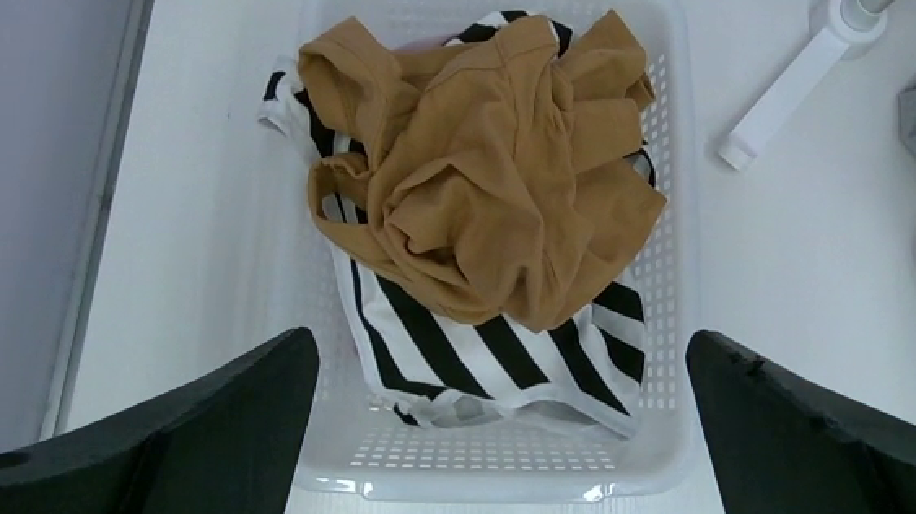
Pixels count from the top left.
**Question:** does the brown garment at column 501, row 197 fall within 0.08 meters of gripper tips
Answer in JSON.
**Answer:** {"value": false}

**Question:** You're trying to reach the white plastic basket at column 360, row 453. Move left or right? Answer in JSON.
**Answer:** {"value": "left"}

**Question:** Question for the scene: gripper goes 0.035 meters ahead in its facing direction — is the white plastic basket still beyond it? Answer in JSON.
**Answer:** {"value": true}

